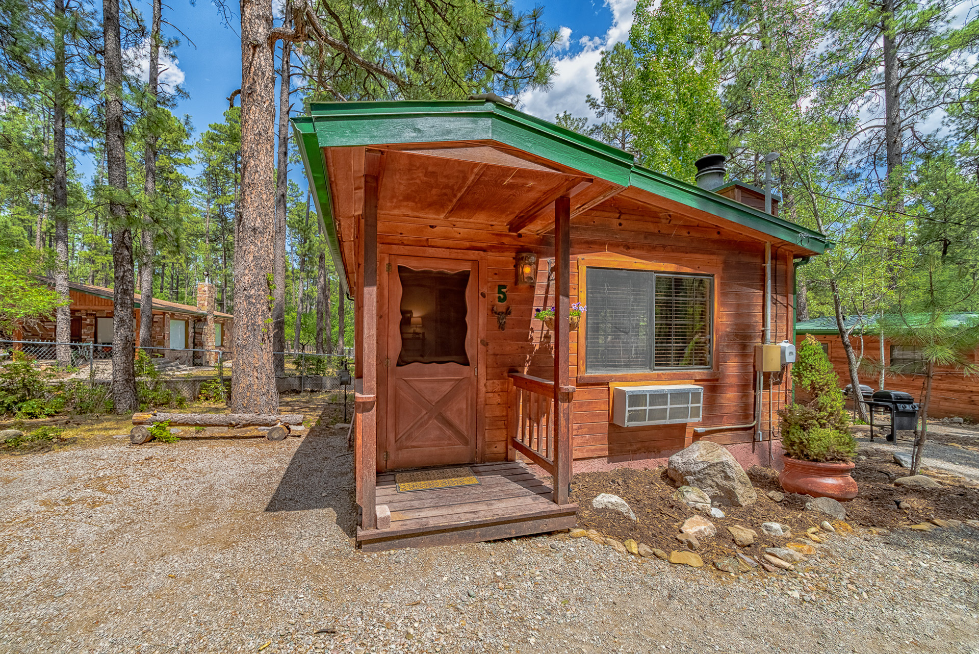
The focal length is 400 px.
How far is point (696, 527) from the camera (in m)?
2.980
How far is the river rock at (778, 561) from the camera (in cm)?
264.5
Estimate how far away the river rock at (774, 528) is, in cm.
306.1
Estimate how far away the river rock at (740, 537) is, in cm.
292.0
